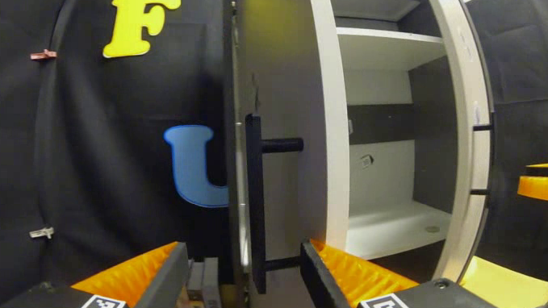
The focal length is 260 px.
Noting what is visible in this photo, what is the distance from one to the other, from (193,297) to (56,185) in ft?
2.148

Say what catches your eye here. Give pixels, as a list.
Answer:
- black bar handle (256, 201)
- yellow bench (504, 285)

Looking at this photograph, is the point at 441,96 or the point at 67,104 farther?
the point at 67,104

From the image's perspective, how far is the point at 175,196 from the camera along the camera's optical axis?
85.1 cm

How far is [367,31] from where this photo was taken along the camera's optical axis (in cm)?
42.0

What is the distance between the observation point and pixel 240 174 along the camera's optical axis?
16.45 inches

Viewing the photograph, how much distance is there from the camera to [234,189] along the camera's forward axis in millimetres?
408

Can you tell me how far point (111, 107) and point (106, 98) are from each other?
0.136 feet

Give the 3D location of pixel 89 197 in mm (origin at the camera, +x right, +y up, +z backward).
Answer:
(-653, -202, -748)

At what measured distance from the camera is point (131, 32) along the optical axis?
0.735 m

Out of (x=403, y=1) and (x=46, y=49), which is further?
(x=46, y=49)

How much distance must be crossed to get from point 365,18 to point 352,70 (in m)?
0.202

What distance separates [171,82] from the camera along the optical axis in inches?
31.73

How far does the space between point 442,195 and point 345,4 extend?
2.067 feet

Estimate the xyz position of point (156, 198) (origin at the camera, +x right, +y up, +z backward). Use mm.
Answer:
(-405, -190, -833)

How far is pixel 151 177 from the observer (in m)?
0.822

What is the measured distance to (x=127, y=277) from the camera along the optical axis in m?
0.091
